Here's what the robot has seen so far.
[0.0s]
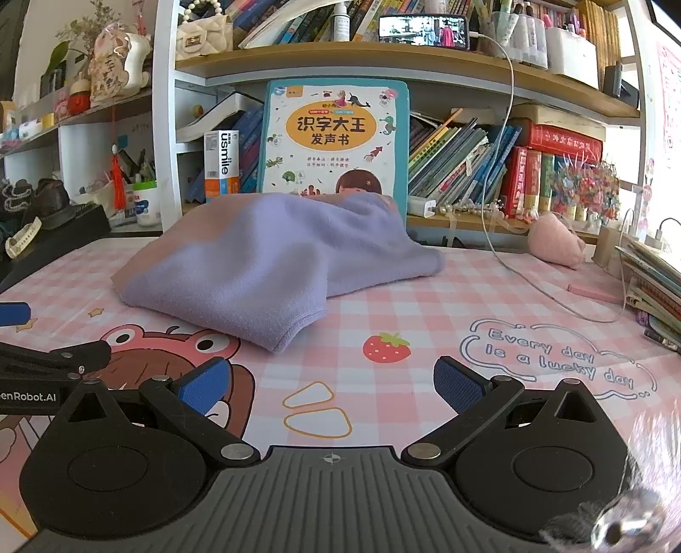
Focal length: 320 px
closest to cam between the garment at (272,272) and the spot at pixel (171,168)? the garment at (272,272)
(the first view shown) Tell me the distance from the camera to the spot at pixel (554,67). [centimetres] 32.8 cm
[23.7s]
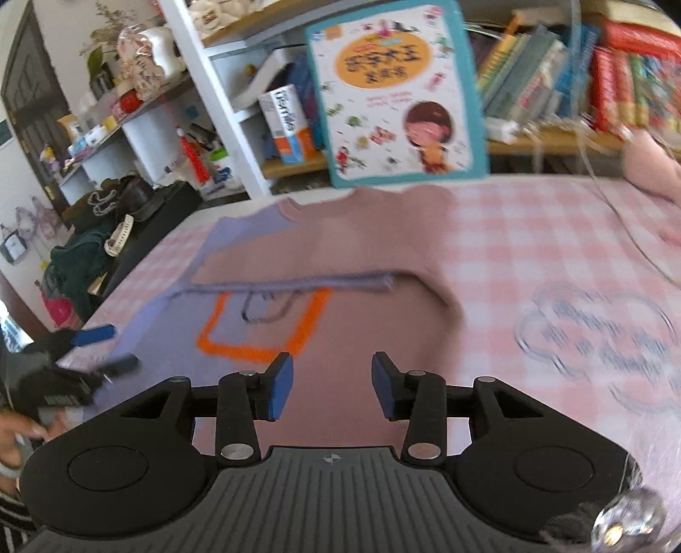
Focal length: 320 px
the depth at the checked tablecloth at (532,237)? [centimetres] 27.1 cm
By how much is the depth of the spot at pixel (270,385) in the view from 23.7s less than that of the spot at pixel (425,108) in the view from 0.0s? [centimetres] 47.7 cm
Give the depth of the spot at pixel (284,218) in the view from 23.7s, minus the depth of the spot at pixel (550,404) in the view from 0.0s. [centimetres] 37.8 cm
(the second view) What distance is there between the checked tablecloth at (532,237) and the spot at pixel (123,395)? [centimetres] 45.8 cm
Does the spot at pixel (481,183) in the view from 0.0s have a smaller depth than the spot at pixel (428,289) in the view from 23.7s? no
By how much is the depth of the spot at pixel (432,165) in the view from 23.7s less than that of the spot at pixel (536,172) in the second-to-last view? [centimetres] 10.7 cm
